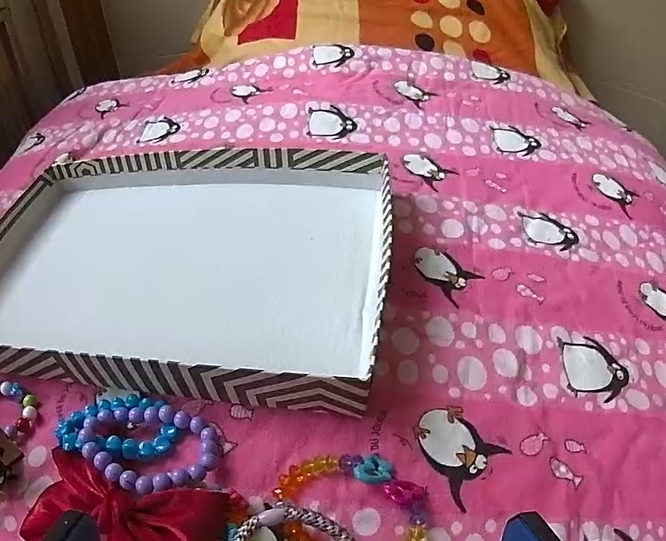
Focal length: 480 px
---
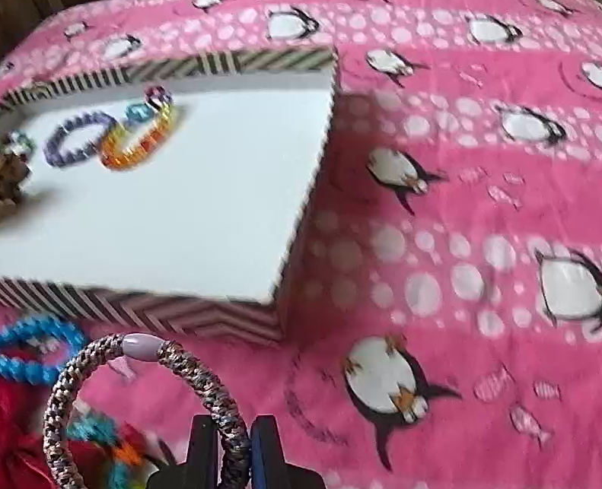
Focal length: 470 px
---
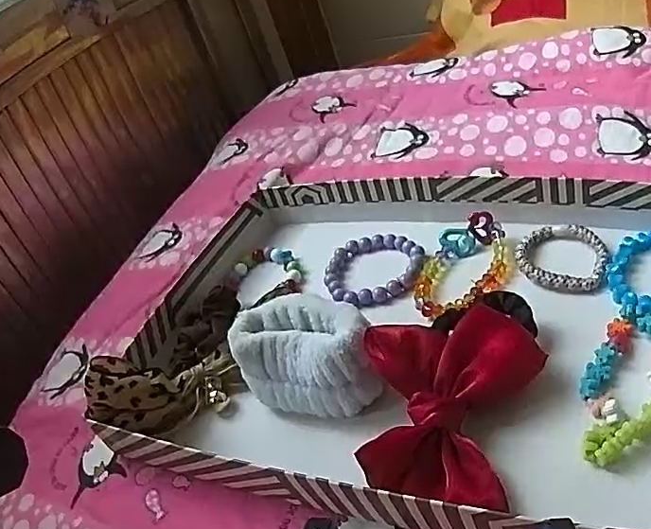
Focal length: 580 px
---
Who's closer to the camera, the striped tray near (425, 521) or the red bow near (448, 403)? the striped tray
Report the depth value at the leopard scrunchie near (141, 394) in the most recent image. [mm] 313 millimetres
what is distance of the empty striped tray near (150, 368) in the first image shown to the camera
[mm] 234 millimetres
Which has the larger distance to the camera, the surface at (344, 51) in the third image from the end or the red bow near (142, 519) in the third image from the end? the surface at (344, 51) in the third image from the end
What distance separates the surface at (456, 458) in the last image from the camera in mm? 231 millimetres
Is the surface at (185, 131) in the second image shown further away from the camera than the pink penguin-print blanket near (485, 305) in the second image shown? yes
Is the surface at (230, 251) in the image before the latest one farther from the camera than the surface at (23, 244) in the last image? no
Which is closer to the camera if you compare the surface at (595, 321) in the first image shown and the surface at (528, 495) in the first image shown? the surface at (528, 495) in the first image shown
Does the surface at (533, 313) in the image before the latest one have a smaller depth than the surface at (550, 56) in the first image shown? yes
